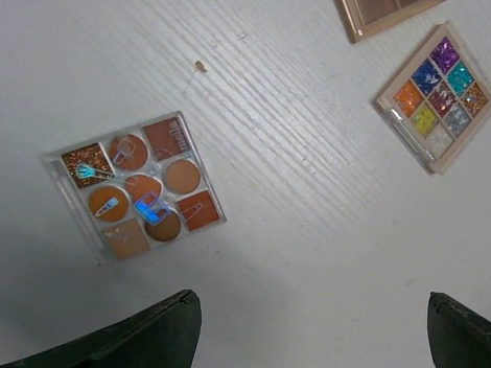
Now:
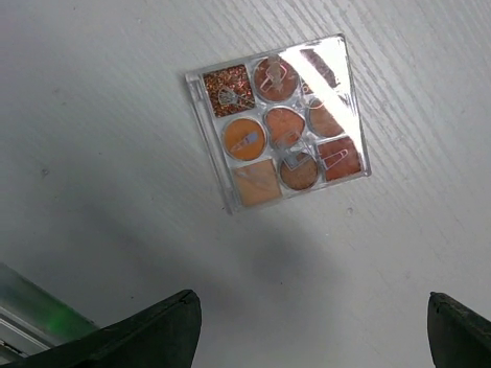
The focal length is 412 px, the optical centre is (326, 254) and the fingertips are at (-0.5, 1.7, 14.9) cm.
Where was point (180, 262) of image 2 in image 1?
[64, 317]
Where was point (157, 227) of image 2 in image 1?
[37, 289]
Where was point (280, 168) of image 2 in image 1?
[144, 225]
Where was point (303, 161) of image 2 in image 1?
[163, 216]
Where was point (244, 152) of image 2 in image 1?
[109, 215]
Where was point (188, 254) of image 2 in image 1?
[71, 308]
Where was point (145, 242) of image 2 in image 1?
[27, 303]
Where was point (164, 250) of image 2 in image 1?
[47, 308]
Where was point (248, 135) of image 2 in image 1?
[108, 201]
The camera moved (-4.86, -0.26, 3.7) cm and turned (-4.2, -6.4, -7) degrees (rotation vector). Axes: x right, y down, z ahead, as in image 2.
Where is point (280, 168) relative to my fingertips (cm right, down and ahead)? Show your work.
In image 1: (144, 225)
Lens distortion: small
Without the rotation = (144, 225) rotated by (4.2, 6.4, 7) degrees = (202, 178)
Parallax in x = 202 - 280 = -78 px
Pixels from centre = 202 - 326 = -124 px
Depth = (focal length × move right - pixels from centre × move ahead) / parallax = (412 × (-4.86) - (-124) × 3.7) / (-78) = (-2002.32 - (-458.8)) / (-78) = -1543.52 / (-78) = 19.8 cm
Right of the camera = (x - centre x) × depth / focal length = (280 - 326) × 19.8 / 412 = -2.2 cm
Down from the camera = (y - centre y) × depth / focal length = (168 - 254) × 19.8 / 412 = -4.1 cm
From the fingertips = (right, down, depth) - fingertips = (-2.2, -4.1, 19.8) - (-0.5, 1.7, 14.9) = (-1.7, -5.8, 4.9) cm
Between the fingers? no
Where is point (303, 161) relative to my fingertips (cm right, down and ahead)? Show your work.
In image 1: (163, 216)
Lens distortion: small
Without the rotation = (163, 216) rotated by (4.2, 6.4, 7) degrees = (220, 171)
Parallax in x = 220 - 303 = -83 px
Pixels from centre = 220 - 326 = -106 px
Depth = (focal length × move right - pixels from centre × move ahead) / parallax = (412 × (-4.86) - (-106) × 3.7) / (-83) = (-2002.32 - (-392.2)) / (-83) = -1610.12 / (-83) = 19.4 cm
Right of the camera = (x - centre x) × depth / focal length = (303 - 326) × 19.4 / 412 = -1.1 cm
Down from the camera = (y - centre y) × depth / focal length = (161 - 254) × 19.4 / 412 = -4.4 cm
From the fingertips = (right, down, depth) - fingertips = (-1.1, -4.4, 19.4) - (-0.5, 1.7, 14.9) = (-0.6, -6.1, 4.5) cm
Between the fingers? no
